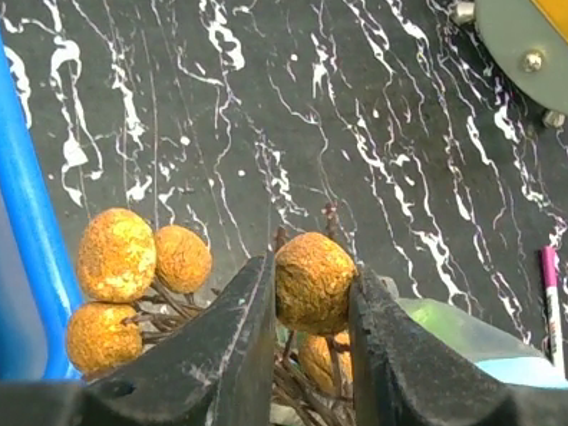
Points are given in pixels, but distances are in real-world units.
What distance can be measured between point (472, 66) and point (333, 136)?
22.0cm

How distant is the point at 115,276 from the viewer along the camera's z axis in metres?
0.17

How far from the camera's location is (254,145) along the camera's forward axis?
1.602 feet

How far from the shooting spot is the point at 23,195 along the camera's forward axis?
0.27 m

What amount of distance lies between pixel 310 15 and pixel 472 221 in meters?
0.24

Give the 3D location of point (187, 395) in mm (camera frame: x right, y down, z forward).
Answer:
(-11, 22, 75)

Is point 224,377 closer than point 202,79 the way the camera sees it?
Yes

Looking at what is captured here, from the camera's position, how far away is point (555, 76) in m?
0.61

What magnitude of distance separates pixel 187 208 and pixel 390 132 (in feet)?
0.70

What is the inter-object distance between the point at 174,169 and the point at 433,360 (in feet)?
1.25

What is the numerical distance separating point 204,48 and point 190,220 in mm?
145

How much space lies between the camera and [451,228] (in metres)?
0.56

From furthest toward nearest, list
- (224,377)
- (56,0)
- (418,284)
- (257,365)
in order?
(418,284) > (56,0) > (257,365) > (224,377)

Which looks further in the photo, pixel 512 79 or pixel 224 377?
pixel 512 79

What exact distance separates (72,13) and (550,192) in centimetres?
49.4

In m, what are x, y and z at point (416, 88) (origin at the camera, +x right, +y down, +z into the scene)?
(0.130, -0.122, 0.597)

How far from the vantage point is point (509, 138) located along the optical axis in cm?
64.3

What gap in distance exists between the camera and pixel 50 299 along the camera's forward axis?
0.27 metres

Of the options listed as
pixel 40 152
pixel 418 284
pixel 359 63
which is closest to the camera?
pixel 40 152

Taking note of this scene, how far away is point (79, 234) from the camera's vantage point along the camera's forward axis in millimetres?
407

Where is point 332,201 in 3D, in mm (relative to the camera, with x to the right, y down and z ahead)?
(40, -10, 509)

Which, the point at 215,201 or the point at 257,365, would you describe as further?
the point at 215,201

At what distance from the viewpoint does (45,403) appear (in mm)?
40
